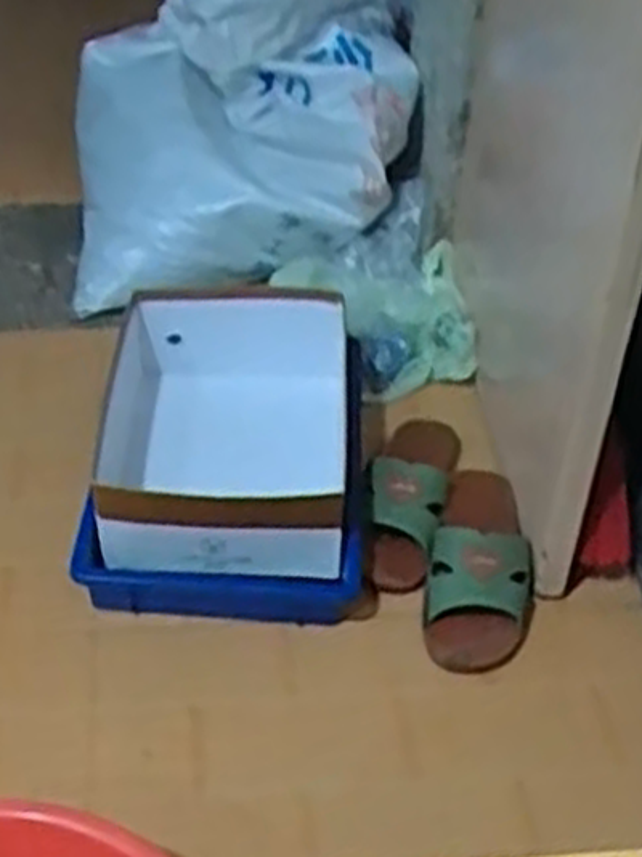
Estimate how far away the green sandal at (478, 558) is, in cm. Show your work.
Endpoints: (483, 470), (469, 674)
True size ≈ 18.4 cm
Apparent size = √((483 - 469)² + (674 - 470)²) = 204 px
Focal length ≈ 1210 px
Depth = focal length · true size / apparent size = 1210 · 18.4 / 204 = 109.1 cm
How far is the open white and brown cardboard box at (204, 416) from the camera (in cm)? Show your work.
Endpoints: (220, 292), (220, 575)
True size ≈ 27.2 cm
Apparent size = 575 - 292 = 283 px
Depth = focal length · true size / apparent size = 1210 · 27.2 / 283 = 116.3 cm
